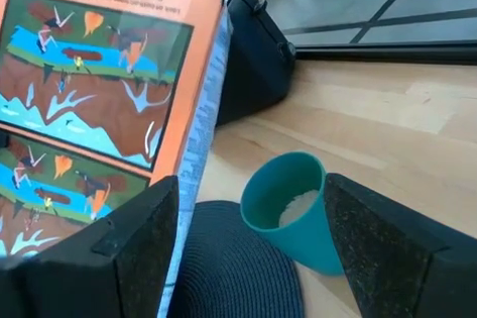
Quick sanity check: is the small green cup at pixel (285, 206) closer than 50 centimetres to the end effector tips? Yes.
